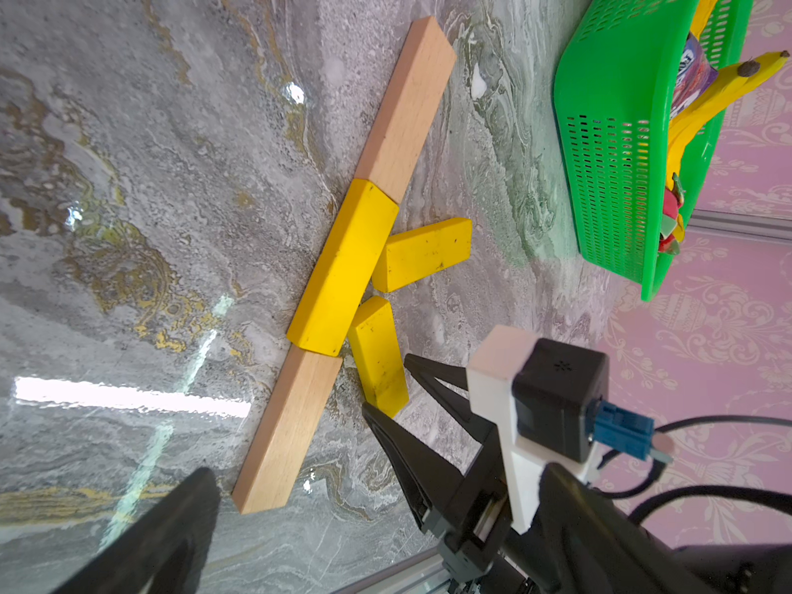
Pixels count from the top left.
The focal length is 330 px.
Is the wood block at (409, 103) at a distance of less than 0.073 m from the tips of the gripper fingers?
no
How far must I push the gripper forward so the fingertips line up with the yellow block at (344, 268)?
4.1 in or so.
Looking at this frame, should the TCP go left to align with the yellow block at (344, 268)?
yes
